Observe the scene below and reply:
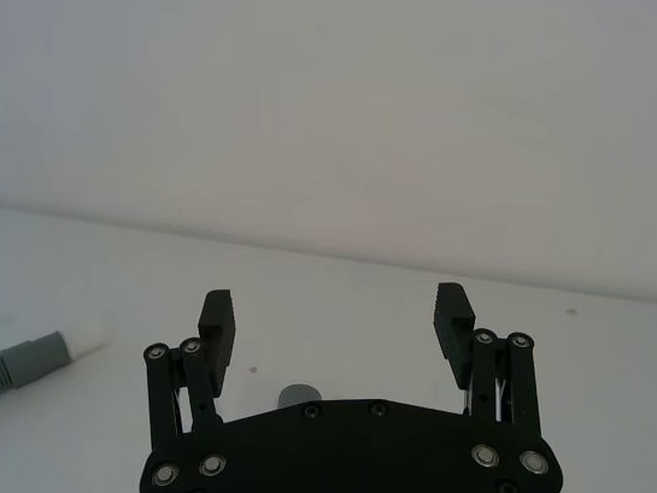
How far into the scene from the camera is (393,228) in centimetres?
45.7

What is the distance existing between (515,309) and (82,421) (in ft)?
1.095

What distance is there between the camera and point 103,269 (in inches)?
16.44

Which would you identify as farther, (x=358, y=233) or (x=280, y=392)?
(x=358, y=233)

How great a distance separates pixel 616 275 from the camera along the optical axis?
1.437 ft

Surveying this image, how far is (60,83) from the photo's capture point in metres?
0.441

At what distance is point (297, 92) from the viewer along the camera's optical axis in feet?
1.335

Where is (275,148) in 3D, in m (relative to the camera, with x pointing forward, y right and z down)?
(0.438, -0.049, -0.091)

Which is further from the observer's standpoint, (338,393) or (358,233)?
(358,233)

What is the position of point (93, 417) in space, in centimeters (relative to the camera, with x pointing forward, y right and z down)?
(28.6, -14.5, 10.5)

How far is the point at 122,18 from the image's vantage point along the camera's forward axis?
1.330ft

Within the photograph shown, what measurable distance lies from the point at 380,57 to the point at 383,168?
0.312ft

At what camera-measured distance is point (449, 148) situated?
40.7cm

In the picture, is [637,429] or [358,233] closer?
[637,429]

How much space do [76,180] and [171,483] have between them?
475mm

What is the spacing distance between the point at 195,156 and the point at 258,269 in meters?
0.130

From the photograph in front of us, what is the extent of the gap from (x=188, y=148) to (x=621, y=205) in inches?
15.41

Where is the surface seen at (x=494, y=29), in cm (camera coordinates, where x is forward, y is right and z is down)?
(35.3, 12.4, -16.2)

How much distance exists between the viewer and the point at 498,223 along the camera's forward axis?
433 mm

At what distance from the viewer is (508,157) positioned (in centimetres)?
40.1

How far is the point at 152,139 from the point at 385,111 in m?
0.227
